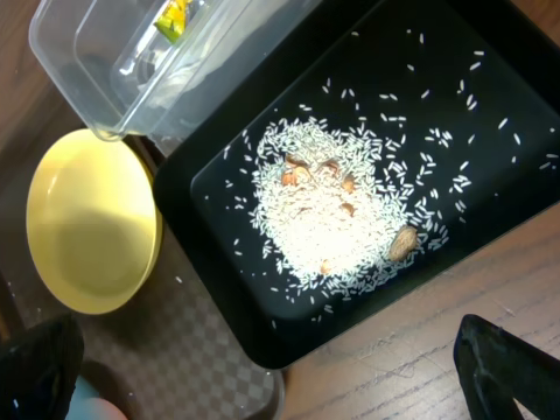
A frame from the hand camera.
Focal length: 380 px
Prompt: Where does the black tray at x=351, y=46 sit laterally compared with the fingertips? Give it in mm. Digits only. Use signs: + is right.
Response: 65

Prompt: How much farther forward along the approach axis is the black tray than the fingertips? Give it in mm. Digits only.
Response: 239

Prompt: tell me up or down in the wrist image to point at the black tray
Response: up

